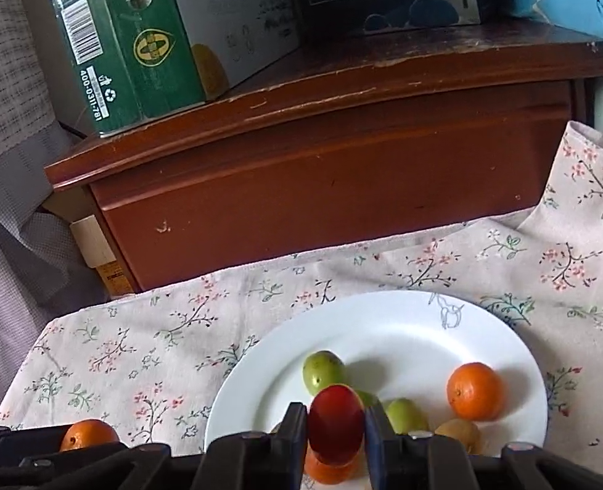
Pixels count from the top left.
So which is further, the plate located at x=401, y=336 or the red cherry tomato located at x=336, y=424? the plate
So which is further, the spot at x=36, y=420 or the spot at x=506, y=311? the spot at x=36, y=420
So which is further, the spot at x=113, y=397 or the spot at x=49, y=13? the spot at x=49, y=13
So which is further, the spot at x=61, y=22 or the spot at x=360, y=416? the spot at x=61, y=22
